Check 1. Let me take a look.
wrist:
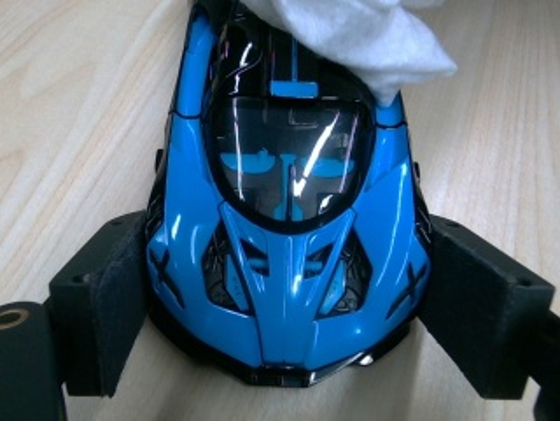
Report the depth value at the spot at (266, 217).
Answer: 8.2 cm.
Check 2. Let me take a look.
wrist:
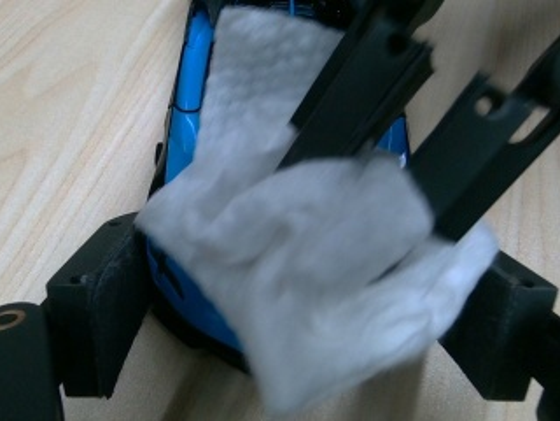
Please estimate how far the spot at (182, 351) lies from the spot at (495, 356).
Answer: 7.0 cm.
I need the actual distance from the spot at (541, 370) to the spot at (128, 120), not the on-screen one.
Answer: 12.5 cm.
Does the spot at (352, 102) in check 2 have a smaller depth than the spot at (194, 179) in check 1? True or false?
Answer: True.
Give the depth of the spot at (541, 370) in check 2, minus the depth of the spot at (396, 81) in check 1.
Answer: -3.0 cm.
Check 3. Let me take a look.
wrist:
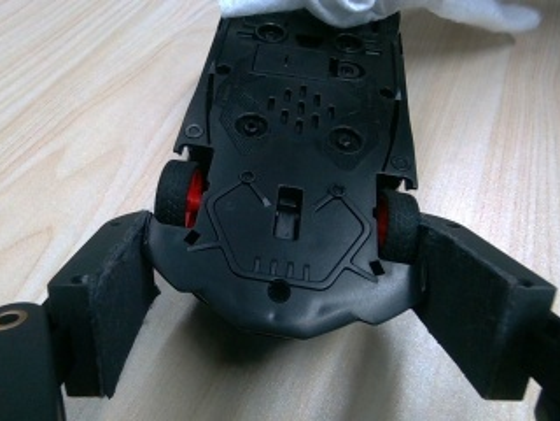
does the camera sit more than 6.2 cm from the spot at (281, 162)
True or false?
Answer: True.
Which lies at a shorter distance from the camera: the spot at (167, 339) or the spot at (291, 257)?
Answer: The spot at (291, 257).
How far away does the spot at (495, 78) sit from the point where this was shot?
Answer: 17.5 cm.
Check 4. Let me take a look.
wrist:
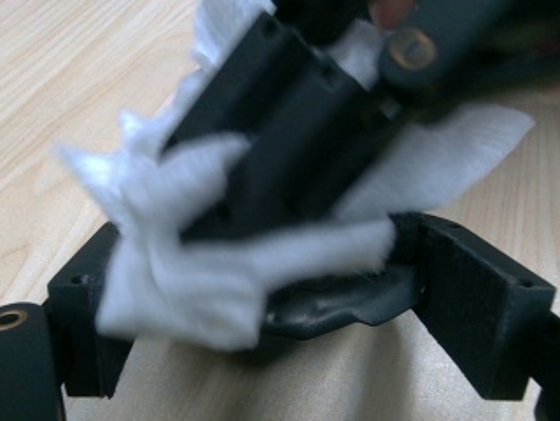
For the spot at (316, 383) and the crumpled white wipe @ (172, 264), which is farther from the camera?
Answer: The spot at (316, 383).
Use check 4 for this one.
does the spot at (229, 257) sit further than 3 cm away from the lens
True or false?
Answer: True.
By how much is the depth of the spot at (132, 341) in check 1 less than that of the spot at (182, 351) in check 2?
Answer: 2.4 cm.
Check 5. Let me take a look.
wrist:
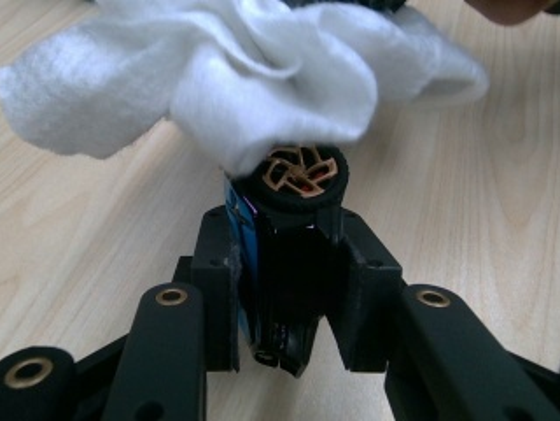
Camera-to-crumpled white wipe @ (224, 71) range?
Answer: 6.8 cm.
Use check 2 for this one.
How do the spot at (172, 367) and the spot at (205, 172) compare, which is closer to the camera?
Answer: The spot at (205, 172).
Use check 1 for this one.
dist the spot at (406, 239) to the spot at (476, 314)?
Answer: 1.9 cm.
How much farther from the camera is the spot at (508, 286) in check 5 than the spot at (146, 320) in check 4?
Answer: 8.4 cm.
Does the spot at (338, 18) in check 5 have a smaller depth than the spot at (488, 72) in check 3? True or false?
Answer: True.
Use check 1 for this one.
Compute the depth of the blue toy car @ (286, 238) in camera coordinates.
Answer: 8.0 cm.
